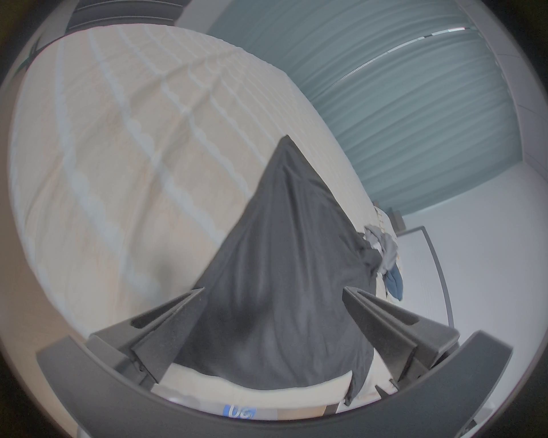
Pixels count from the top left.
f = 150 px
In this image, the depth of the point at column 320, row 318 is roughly 8 in.
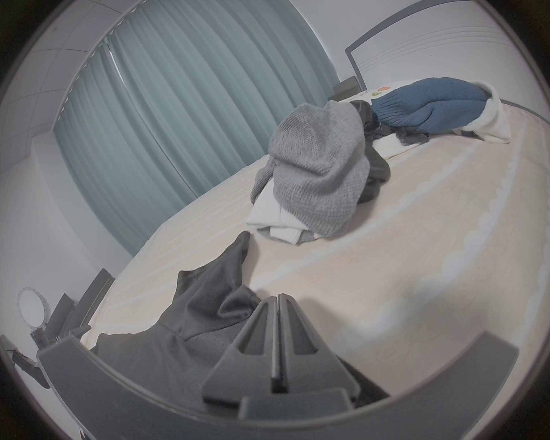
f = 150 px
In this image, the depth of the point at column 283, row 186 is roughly 6 in.
